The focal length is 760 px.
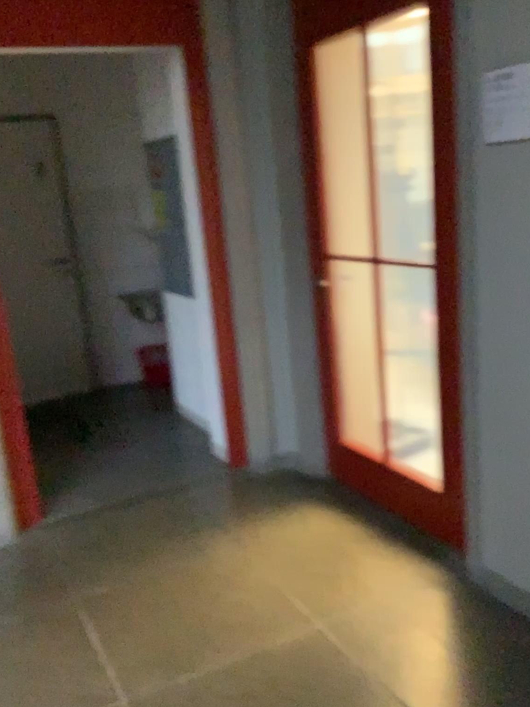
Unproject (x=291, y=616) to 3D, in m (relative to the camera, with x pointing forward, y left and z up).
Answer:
(2.57, -0.09, -0.90)

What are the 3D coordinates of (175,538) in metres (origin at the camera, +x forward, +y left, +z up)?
(3.23, 0.38, -0.79)

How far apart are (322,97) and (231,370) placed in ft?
4.52

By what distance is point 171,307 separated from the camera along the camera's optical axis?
4773 millimetres

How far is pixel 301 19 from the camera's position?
10.8 ft

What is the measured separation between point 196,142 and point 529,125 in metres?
1.91

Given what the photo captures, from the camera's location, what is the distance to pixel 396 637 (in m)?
2.38

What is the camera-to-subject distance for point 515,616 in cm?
247

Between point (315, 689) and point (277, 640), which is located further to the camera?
point (277, 640)

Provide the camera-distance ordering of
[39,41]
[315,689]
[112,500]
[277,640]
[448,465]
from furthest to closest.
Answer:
[112,500] → [39,41] → [448,465] → [277,640] → [315,689]

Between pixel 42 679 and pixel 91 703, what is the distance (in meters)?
0.23

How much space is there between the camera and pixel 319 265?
352 centimetres

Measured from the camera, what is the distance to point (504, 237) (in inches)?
90.6

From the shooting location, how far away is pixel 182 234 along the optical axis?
4.31m

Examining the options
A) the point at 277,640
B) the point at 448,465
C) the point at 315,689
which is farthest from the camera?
the point at 448,465

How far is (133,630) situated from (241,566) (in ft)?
1.70

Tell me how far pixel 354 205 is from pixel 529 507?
1.70 meters

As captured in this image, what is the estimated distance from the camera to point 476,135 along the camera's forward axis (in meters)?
2.34

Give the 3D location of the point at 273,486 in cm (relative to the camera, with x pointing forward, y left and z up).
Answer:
(373, -4, -66)

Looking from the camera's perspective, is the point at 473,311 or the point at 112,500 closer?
the point at 473,311

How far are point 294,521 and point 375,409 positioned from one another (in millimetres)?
798

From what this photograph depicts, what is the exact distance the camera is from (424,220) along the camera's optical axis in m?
4.04
